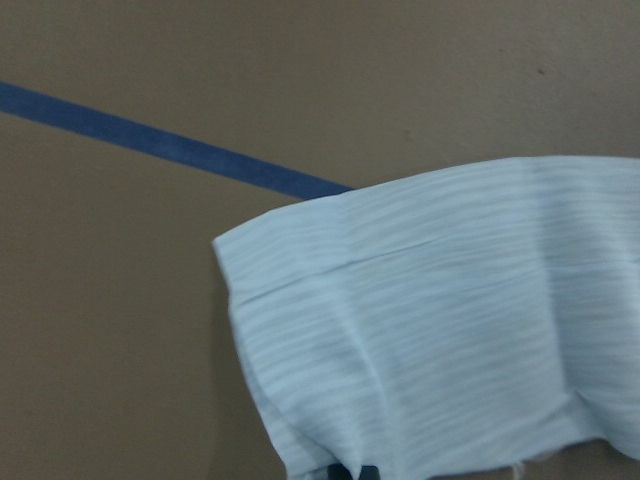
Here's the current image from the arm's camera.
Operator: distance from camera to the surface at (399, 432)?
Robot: 17.0cm
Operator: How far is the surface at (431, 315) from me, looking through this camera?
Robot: 17.8cm
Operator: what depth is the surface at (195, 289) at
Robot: 16.4cm
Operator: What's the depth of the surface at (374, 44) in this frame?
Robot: 18.6cm
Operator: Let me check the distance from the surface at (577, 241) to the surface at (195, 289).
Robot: 15.1cm
